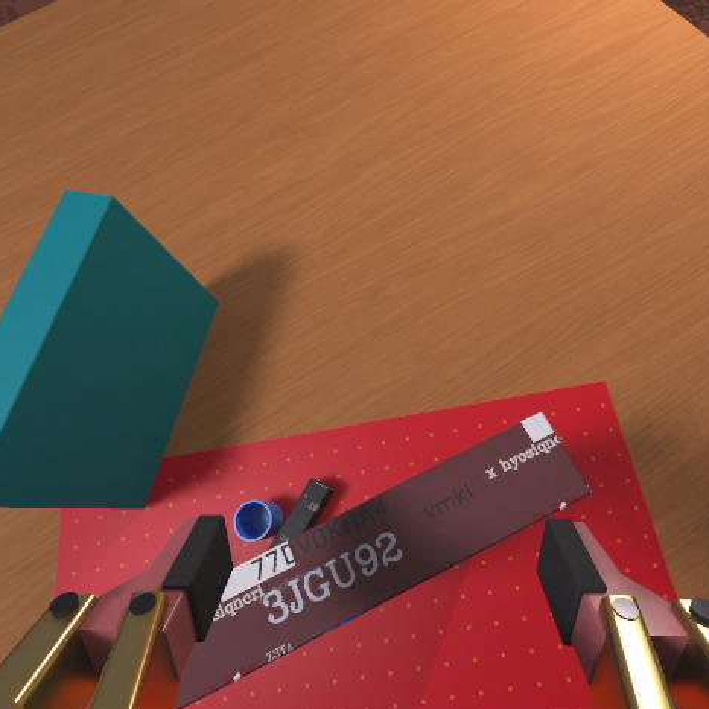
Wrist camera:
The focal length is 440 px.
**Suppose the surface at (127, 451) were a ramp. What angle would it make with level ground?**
90 degrees

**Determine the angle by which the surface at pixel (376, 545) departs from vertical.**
90 degrees

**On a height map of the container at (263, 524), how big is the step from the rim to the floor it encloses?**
3 cm

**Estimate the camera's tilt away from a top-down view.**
22 degrees

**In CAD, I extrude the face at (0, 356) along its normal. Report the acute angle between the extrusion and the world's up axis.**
0 degrees

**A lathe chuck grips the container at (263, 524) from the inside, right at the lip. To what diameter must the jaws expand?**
3 cm

